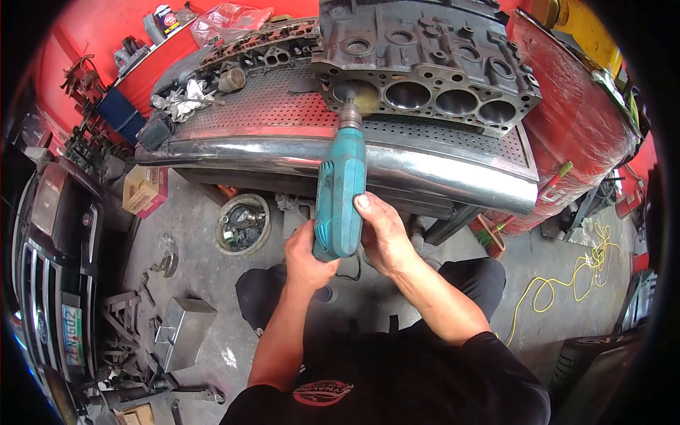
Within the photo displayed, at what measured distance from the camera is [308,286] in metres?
0.32

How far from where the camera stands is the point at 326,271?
312mm

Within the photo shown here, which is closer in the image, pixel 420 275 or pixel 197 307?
pixel 420 275

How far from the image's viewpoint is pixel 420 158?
0.34m

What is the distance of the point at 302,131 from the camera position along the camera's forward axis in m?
0.38

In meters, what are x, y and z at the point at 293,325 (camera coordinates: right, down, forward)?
(-0.065, 0.177, 0.331)

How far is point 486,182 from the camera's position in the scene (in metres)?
0.32

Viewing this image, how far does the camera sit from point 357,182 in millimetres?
258

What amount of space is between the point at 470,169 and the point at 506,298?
828mm

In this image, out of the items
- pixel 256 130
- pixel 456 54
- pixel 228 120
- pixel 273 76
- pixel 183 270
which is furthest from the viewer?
pixel 183 270

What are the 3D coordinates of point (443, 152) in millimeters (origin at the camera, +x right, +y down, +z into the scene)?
(190, -116, 327)

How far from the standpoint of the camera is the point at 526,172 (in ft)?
0.94

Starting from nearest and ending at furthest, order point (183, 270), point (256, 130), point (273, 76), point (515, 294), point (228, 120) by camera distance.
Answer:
point (256, 130)
point (228, 120)
point (273, 76)
point (515, 294)
point (183, 270)

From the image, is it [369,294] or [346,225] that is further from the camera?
[369,294]

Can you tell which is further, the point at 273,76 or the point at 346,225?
the point at 273,76

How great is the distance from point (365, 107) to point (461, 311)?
36.7 cm

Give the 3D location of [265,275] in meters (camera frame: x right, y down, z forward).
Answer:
(-0.156, 0.129, 0.477)

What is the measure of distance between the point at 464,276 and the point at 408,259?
301 millimetres

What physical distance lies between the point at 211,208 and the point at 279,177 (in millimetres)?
728

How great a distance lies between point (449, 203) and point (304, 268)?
45.7 cm

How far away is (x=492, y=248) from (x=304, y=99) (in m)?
0.95

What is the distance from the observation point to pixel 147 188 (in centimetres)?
102.2

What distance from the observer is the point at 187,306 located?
2.465 ft
